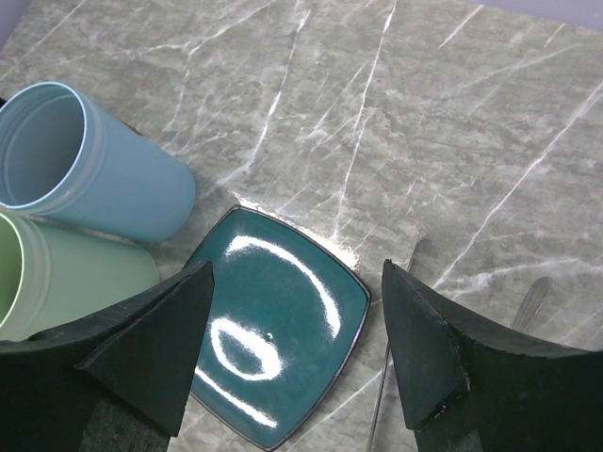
**Question:** What's the approach-axis offset to the teal plate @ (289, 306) from the fingertips? (Unit: cm)
**Answer:** The teal plate is 8.2cm ahead.

**Question:** Left or right of the claw is the teal plate?
**Answer:** Going by the photo, left.

